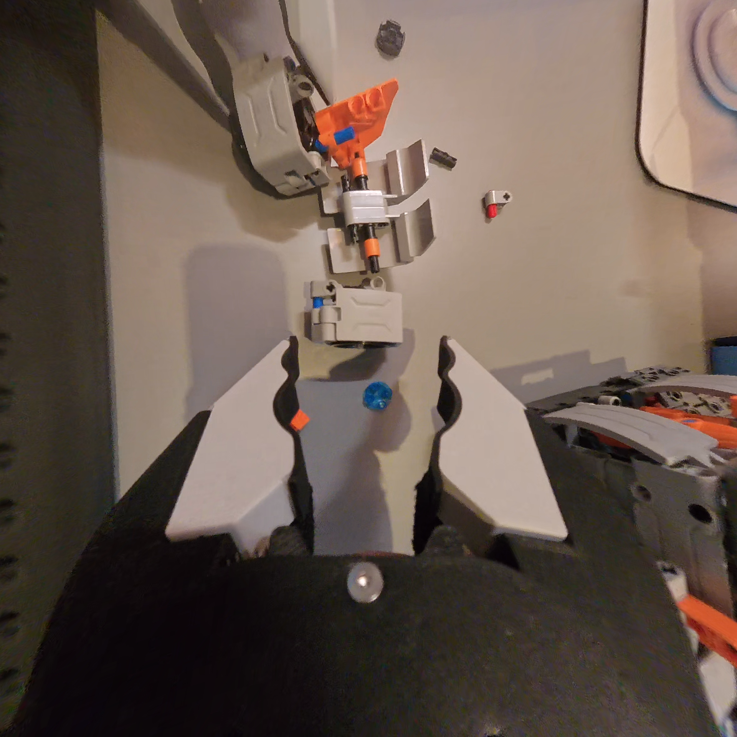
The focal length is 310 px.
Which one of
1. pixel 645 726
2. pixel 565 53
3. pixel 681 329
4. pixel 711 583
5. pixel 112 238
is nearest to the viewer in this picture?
pixel 645 726

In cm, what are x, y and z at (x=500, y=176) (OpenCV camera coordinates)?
(8.6, -12.5, 20.1)

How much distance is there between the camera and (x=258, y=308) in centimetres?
16.5

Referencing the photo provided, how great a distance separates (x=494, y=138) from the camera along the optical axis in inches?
7.87

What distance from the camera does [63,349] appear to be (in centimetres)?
12.9

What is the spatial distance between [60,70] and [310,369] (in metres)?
0.166

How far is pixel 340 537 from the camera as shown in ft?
0.570

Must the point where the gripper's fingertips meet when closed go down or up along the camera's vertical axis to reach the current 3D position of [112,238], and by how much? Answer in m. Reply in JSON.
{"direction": "up", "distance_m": 0.048}

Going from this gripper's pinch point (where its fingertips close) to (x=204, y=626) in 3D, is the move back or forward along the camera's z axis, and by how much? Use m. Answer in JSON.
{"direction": "back", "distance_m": 0.108}

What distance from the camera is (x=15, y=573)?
0.400 feet

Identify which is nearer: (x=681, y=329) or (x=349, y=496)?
(x=349, y=496)

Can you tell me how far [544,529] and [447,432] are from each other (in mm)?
30

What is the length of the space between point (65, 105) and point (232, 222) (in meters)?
0.075

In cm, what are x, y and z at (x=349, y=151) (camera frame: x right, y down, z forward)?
(-0.9, -10.7, 15.2)

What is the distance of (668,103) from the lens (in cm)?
23.0

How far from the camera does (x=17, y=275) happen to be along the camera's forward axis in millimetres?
124

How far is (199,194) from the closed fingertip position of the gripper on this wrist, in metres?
0.115

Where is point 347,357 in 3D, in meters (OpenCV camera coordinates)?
(-0.012, -0.006, 0.176)

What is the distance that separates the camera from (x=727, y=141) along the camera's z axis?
245 mm

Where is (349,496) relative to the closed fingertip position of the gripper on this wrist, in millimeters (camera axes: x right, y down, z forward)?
(-12, 87, 23)

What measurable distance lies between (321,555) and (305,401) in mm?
86

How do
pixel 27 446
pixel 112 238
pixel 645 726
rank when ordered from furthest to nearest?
pixel 112 238, pixel 27 446, pixel 645 726

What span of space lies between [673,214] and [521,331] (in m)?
0.164

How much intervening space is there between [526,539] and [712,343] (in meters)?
0.308

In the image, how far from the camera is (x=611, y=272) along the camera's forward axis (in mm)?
221

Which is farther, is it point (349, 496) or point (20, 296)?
point (349, 496)
